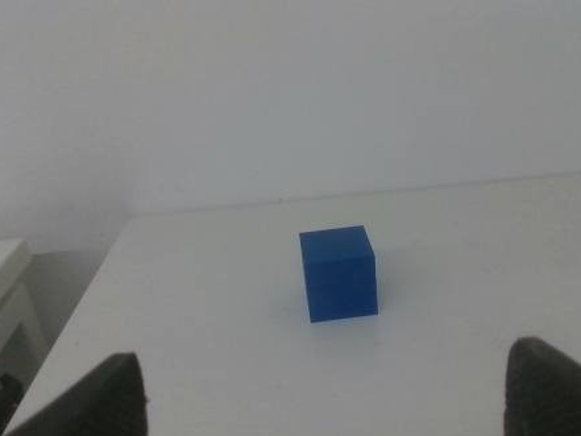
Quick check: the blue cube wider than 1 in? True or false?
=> true
